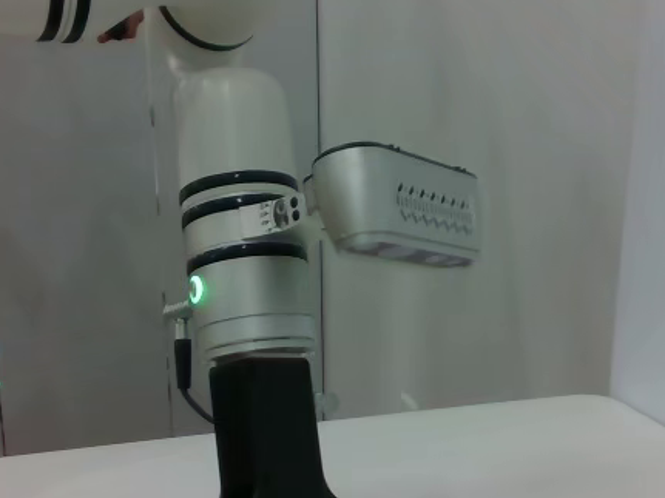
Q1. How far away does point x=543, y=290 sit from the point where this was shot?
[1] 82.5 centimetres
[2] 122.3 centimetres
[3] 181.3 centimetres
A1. 2

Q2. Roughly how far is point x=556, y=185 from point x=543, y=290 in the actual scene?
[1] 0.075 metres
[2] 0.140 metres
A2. 2

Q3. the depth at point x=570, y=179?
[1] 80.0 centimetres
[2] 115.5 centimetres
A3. 2

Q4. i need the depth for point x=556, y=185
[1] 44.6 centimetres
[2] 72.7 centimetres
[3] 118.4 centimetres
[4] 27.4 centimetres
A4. 3

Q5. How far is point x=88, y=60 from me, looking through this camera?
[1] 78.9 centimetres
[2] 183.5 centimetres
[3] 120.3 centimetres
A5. 2

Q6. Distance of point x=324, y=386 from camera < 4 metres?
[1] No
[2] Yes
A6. 2

